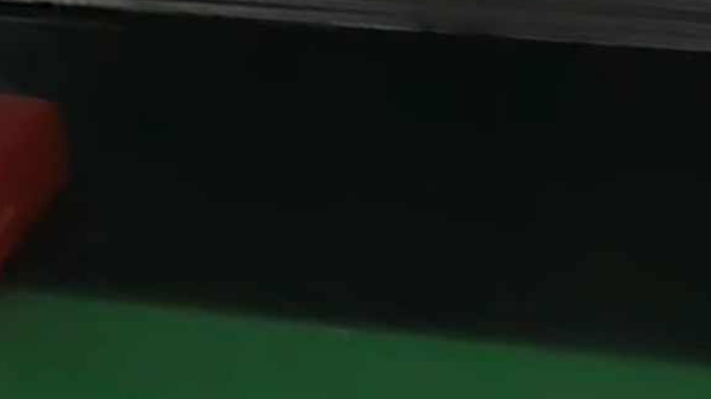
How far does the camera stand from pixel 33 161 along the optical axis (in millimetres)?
600

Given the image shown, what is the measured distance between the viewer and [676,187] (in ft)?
2.922

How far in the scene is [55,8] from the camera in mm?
816

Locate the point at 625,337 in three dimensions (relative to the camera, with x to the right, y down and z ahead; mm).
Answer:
(247, 126, 901)

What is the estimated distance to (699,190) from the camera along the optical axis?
88.1 centimetres

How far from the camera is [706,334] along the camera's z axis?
868 millimetres

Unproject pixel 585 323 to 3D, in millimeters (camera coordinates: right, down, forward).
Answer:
(214, 115, 916)

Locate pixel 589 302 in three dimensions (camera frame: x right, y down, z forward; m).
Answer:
(0.218, 0.096, 0.917)

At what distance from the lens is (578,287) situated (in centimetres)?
92.2

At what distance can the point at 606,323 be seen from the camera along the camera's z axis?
35.72 inches

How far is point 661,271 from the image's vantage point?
89.3cm

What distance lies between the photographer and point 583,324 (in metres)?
0.917
